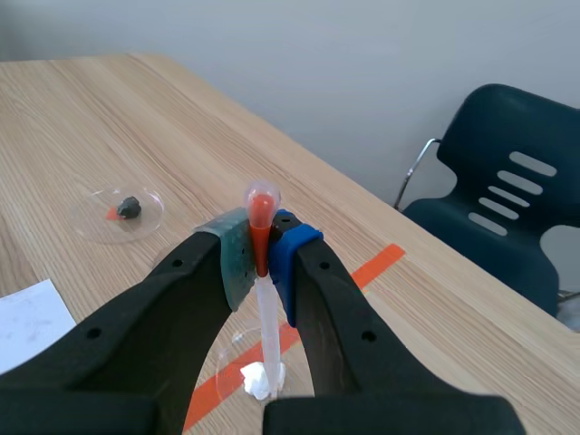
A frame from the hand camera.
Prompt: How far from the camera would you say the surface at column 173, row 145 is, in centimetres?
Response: approximately 51.6cm

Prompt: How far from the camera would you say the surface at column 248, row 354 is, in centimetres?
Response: approximately 29.2cm

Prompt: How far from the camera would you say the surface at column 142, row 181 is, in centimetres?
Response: approximately 43.9cm

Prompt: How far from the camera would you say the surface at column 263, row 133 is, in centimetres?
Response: approximately 59.2cm

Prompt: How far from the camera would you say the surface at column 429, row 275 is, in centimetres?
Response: approximately 40.4cm

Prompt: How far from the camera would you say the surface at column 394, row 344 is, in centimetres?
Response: approximately 6.3cm

